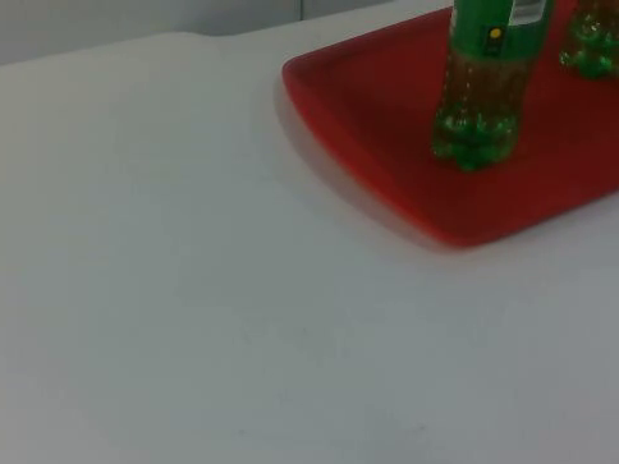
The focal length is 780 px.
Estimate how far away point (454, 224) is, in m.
0.542
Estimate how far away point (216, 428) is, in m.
0.456
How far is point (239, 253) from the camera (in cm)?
54.8
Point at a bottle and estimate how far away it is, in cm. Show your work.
Location: (496, 35)
Opposite edges: (446, 74), (524, 87)
Size in pixels = sqrt((524 - 446)^2 + (87 - 74)^2) = 79 px
True size: about 5.2 cm
Depth = focal length * true size / size in pixels = 780 * 5.2 / 79 = 51.3 cm
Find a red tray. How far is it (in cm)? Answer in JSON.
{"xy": [366, 92], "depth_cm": 65.3}
